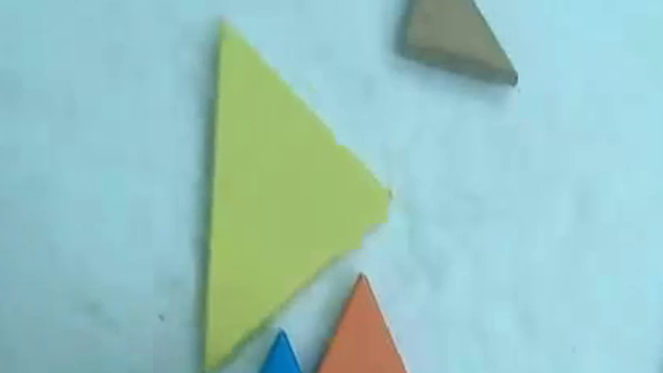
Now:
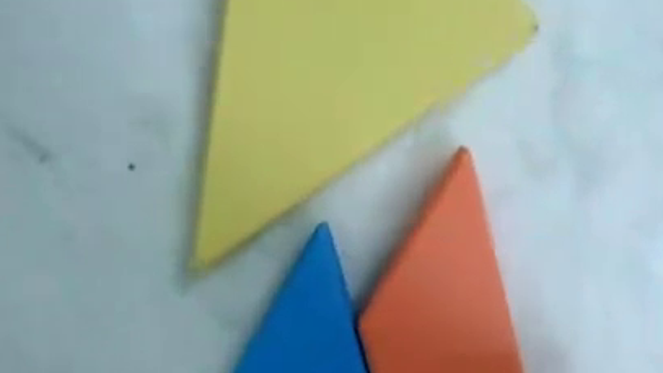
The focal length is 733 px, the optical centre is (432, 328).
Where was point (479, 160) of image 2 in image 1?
[372, 279]
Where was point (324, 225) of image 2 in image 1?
[283, 332]
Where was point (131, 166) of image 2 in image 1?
[160, 317]
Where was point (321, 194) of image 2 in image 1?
[279, 317]
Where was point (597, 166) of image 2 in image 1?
[446, 278]
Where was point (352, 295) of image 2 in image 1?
out of view
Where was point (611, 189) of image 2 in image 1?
[457, 290]
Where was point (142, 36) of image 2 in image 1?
[165, 241]
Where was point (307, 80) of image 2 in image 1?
[264, 249]
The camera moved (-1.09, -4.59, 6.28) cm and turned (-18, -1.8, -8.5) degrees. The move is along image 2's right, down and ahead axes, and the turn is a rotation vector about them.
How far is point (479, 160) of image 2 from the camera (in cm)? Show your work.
In image 1: (372, 279)
Lens distortion: small
Corrected for the turn = (372, 279) rotated by (18, 1.8, 8.5) degrees = (418, 28)
Parallax in y = 28 - 160 = -132 px
Pixels from centre = 28 - 328 = -300 px
Depth = (focal length · move down - pixels from centre · move ahead) / parallax = (733 · (-4.59) - (-300) · 6.28) / (-132) = (-3364.47 - (-1884)) / (-132) = -1480.47 / (-132) = 11.2 cm
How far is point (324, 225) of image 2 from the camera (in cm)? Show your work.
In image 1: (283, 332)
Lens distortion: small
Corrected for the turn = (283, 332) rotated by (18, 1.8, 8.5) degrees = (318, 74)
Parallax in y = 74 - 225 = -151 px
Pixels from centre = 74 - 328 = -254 px
Depth = (focal length · move down - pixels from centre · move ahead) / parallax = (733 · (-4.59) - (-254) · 6.28) / (-151) = (-3364.47 - (-1595.12)) / (-151) = -1769.35 / (-151) = 11.7 cm
